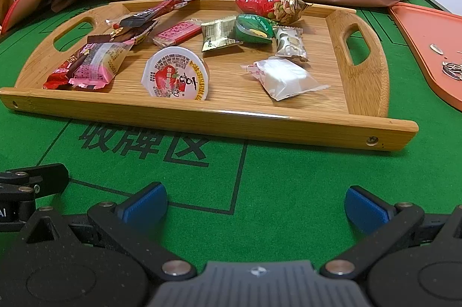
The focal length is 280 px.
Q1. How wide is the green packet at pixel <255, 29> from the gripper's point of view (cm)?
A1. About 4.1 cm, judging by the image.

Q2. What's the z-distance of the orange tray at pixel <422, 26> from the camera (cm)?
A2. 40.4 cm.

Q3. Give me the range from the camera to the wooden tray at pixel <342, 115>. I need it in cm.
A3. Looks like 17.4 cm.

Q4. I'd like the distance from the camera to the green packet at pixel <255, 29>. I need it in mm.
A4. Its depth is about 273 mm.

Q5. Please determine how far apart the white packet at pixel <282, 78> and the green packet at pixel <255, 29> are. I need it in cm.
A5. About 9.3 cm, straight-line.

